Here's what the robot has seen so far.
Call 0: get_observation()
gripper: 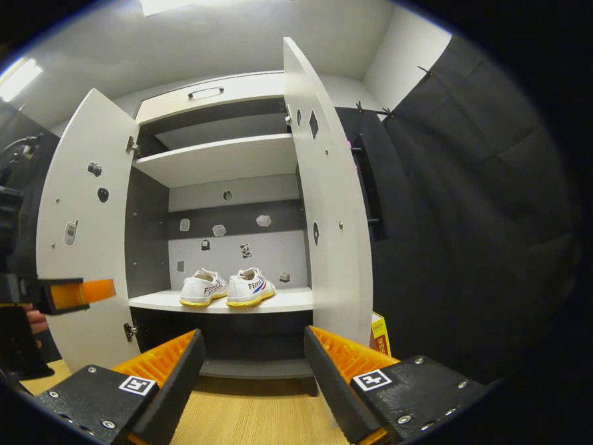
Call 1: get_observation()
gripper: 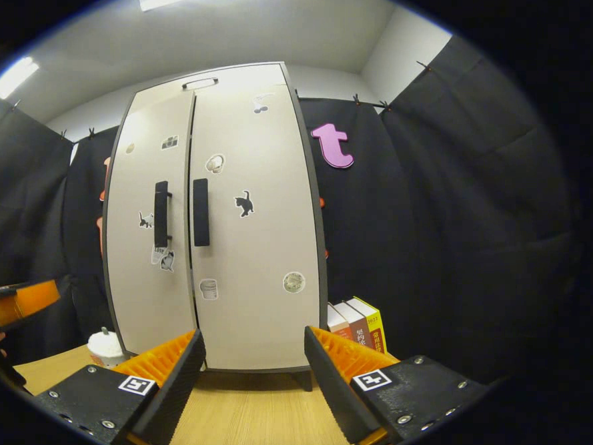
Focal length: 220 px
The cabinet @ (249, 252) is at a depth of 0.40 metres.
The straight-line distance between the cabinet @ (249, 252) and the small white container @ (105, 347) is 0.49 metres.
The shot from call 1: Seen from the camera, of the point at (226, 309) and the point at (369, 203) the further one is the point at (369, 203).
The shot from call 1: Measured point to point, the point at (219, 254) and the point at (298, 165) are 0.27 metres apart.
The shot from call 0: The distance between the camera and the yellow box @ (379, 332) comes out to 0.45 metres.
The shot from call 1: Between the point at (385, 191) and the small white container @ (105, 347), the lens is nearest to the small white container @ (105, 347).
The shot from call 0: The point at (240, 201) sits 0.75 metres from the camera.
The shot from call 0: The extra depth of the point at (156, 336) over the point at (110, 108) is 0.14 metres.
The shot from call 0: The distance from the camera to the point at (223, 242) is 0.71 metres.
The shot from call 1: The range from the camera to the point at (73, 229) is 0.51 metres.
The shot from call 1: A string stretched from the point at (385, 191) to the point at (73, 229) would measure 1.43 metres.
